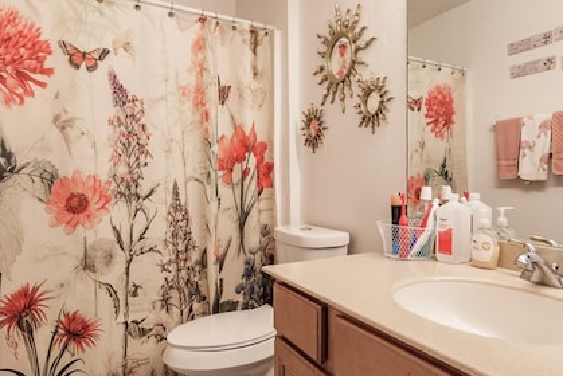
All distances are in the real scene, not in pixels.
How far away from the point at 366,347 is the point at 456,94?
839 mm

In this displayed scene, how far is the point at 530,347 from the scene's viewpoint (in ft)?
1.80

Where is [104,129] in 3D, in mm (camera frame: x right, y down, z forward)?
(-737, -246, 1744)

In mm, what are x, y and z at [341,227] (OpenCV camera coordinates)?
(267, 171, 1639)

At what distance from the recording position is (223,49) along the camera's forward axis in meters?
1.92

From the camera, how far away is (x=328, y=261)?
119 centimetres

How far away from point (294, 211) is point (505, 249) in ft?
3.66

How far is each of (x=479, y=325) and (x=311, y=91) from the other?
1296 mm

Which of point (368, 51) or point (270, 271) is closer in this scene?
point (270, 271)

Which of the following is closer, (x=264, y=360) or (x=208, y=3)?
(x=264, y=360)

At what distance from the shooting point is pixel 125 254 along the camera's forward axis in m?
1.78

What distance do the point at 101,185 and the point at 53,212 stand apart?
0.20m

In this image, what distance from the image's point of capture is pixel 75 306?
172cm

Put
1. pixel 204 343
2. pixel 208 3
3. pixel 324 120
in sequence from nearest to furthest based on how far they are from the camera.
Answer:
pixel 204 343, pixel 324 120, pixel 208 3

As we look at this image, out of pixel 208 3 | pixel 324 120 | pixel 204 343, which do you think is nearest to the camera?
pixel 204 343

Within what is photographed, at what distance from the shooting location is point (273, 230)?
6.46 ft

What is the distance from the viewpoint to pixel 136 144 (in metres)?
1.79

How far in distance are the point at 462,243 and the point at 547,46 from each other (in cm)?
57

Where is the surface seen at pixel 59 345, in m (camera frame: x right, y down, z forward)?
(-0.90, 0.65, 1.70)

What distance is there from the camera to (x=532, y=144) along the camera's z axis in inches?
37.2

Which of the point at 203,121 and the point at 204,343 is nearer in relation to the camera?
the point at 204,343

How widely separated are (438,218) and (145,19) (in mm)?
1517

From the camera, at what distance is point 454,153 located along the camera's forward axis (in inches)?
46.7
